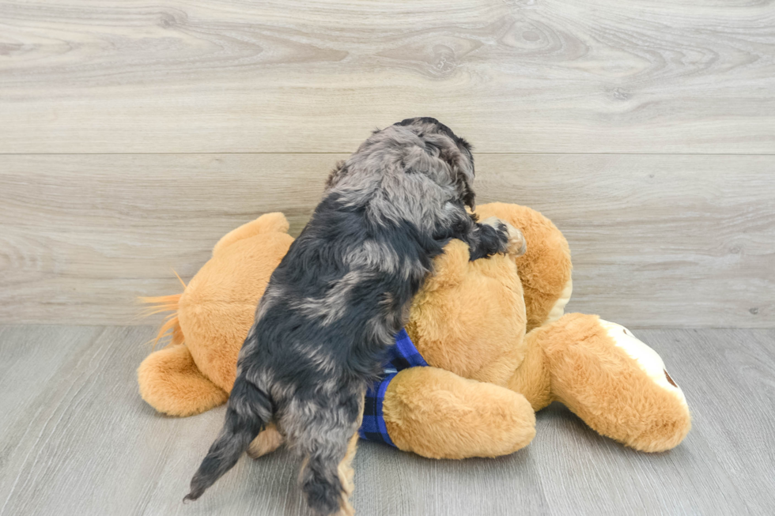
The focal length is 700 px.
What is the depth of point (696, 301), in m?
0.857
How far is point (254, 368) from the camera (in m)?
0.570
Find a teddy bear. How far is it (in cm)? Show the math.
Location: (438, 353)
Endpoints: (145, 298), (667, 373)
Size in pixels = sqrt((667 - 145)**2 + (373 - 298)**2) = 527 px
Real size ~ 49.0 cm
Distance = focal length * real size / size in pixels = 700 * 49.0 / 527 = 65.1 cm
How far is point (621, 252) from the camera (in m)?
0.830
